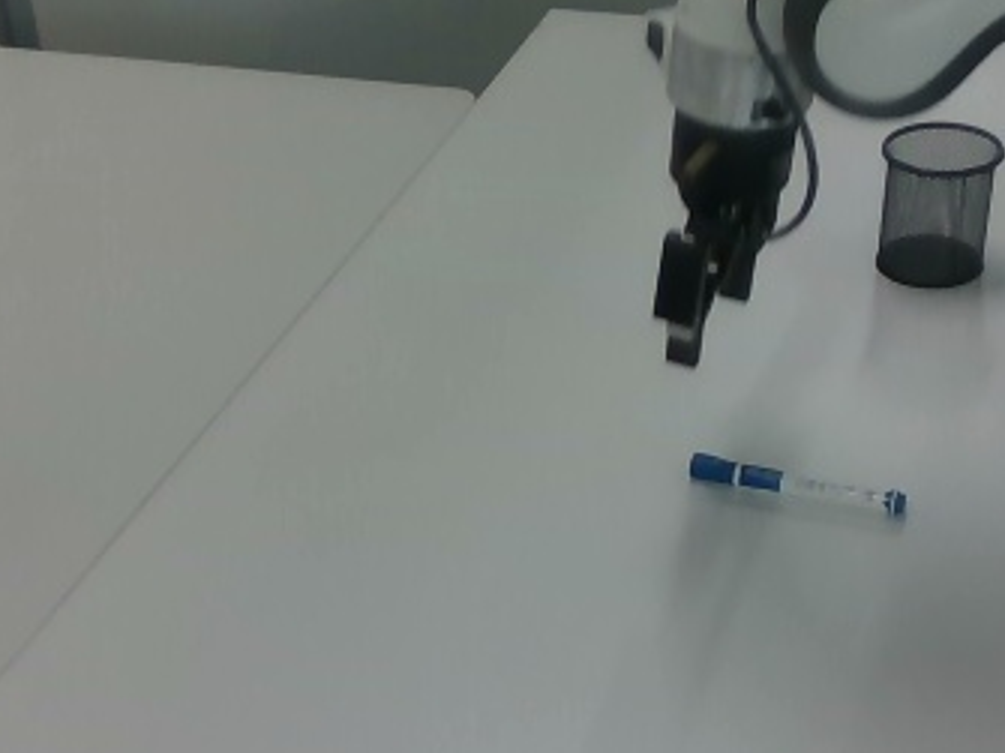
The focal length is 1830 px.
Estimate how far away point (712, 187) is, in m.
1.092
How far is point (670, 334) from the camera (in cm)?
114.3
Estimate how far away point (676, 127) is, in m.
1.097
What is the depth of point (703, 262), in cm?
109.1
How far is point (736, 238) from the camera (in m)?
1.122
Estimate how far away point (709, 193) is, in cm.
109.5
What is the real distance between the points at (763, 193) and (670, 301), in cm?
8.8
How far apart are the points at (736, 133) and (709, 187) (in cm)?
3.5
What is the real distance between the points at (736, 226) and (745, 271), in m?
0.091
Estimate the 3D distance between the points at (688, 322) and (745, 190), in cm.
8.5
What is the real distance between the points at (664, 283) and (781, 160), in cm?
9.9
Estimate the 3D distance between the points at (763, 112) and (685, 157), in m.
0.061
